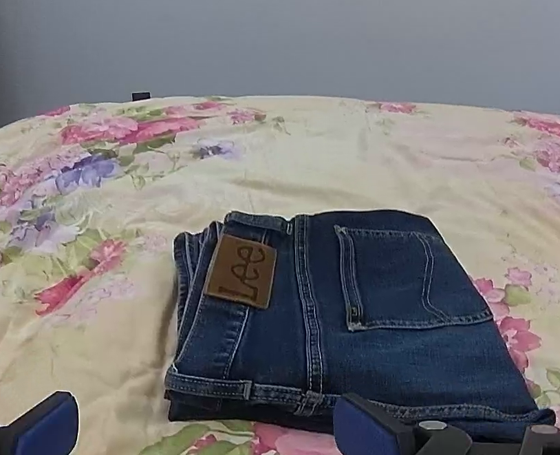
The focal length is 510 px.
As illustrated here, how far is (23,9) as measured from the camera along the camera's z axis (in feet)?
6.49

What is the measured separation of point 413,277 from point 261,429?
19.6 centimetres

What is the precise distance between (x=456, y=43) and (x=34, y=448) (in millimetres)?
2050

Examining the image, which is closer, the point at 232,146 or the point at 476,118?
the point at 232,146

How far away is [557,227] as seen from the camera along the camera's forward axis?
56.9cm

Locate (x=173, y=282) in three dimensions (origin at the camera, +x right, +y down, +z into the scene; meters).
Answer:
(-0.095, 0.049, 0.451)

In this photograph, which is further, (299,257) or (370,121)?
(370,121)

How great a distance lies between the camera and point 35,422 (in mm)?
101

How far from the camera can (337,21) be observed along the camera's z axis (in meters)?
1.87

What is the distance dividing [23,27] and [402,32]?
1648 millimetres

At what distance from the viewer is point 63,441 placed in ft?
0.38

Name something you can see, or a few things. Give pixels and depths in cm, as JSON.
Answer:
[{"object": "back pocket", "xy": [405, 275], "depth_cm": 44.0}, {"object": "folded jeans", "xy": [329, 316], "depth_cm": 38.0}]

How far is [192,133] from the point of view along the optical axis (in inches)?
30.58

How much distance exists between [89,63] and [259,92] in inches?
30.04

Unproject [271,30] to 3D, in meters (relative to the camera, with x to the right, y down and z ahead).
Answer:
(-0.015, -0.777, 1.928)

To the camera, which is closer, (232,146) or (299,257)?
(299,257)

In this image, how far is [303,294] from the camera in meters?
0.41

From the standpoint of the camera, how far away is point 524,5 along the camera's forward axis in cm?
172.2
